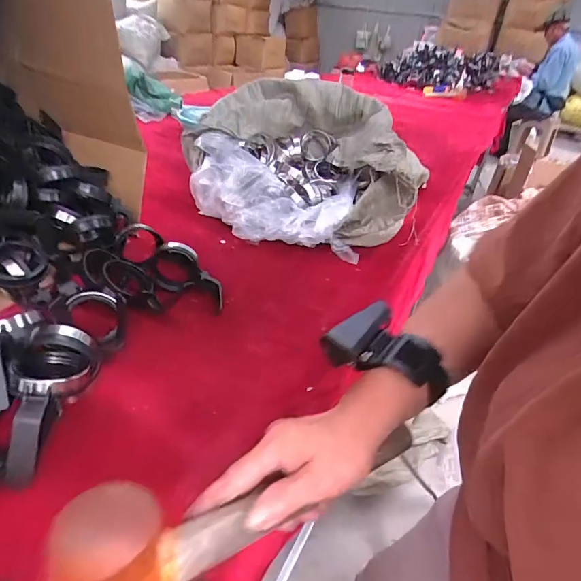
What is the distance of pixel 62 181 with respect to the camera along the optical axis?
0.60 m

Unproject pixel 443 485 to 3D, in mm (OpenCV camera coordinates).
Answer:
(447, 570, 1153)

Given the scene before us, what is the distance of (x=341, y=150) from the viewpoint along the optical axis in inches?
32.43

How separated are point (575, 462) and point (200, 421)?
0.35 metres

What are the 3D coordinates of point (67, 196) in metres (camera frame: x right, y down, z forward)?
(-0.355, -0.149, 0.627)

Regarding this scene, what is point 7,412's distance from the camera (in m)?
0.37

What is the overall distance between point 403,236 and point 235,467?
0.62 metres

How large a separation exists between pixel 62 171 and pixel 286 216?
14.34 inches

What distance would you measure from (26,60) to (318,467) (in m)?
0.85

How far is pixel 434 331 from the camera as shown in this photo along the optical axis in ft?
1.02

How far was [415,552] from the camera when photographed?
1.670 feet

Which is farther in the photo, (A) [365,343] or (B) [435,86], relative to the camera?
(B) [435,86]

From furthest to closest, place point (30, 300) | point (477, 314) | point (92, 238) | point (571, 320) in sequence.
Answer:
point (92, 238) > point (30, 300) > point (477, 314) > point (571, 320)

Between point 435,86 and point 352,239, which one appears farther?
point 435,86

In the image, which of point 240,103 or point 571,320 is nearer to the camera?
point 571,320

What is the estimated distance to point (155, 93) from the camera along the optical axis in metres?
1.67

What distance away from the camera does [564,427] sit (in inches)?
7.09

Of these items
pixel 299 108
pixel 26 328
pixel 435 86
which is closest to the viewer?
pixel 26 328

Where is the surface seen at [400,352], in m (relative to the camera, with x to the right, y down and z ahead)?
(0.086, 0.048, 0.309)

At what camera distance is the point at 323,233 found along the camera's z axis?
2.286 feet

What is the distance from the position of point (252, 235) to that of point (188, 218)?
0.831 feet

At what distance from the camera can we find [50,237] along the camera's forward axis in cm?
61.6

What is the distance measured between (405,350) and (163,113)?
5.290 feet
